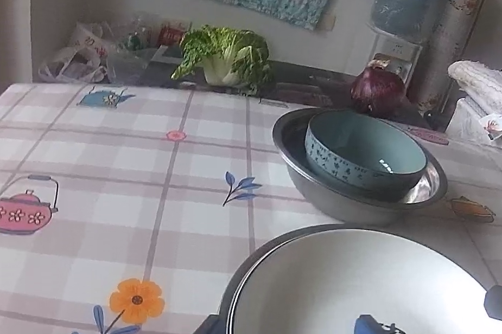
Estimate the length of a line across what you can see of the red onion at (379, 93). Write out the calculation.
Real size ~ 8.8 cm
Edges: (358, 75), (396, 108)
Apparent size = sqrt((396 - 358)**2 + (108 - 75)**2) = 50 px
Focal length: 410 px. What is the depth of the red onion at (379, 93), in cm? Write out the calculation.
Distance from the camera = focal length * real size / apparent size = 410 * 8.8 / 50 = 72.2 cm
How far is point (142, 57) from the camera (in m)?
1.52
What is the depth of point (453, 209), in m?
0.42
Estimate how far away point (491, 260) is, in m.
0.37
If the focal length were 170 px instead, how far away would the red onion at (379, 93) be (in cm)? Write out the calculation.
Distance from the camera = focal length * real size / apparent size = 170 * 8.8 / 50 = 29.9 cm
